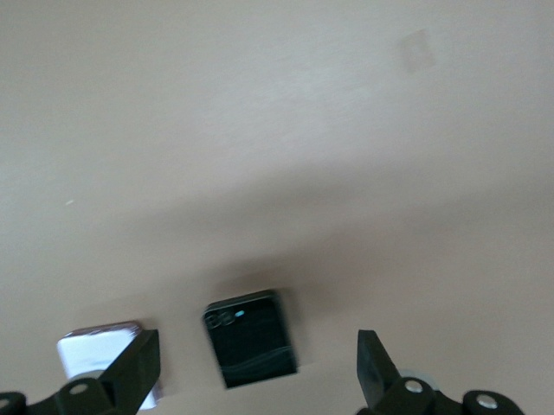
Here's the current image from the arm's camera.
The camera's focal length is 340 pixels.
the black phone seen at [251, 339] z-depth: 302 mm
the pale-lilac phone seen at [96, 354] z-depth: 306 mm
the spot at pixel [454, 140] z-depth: 280 mm
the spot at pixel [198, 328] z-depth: 318 mm
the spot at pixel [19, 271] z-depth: 308 mm
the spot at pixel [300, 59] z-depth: 270 mm
